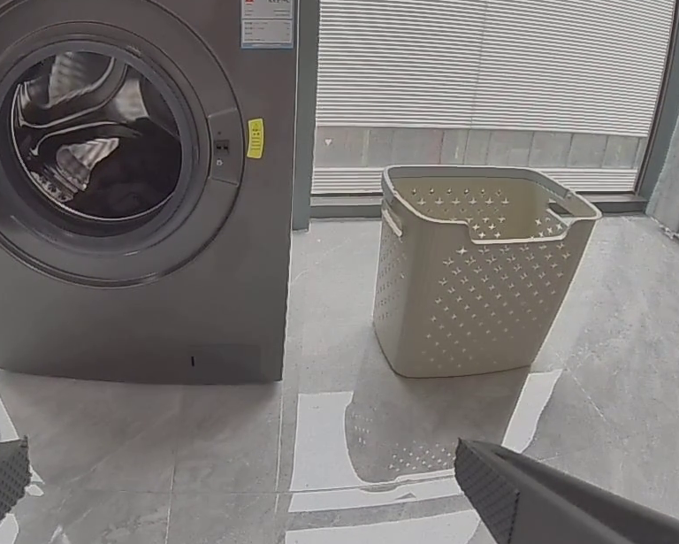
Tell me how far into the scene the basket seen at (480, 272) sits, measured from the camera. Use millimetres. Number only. 790
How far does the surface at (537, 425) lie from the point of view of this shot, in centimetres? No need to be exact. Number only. 84
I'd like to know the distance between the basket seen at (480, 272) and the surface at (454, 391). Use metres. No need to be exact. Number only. 0.26
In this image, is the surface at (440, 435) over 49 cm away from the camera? Yes
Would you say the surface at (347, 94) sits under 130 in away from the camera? Yes
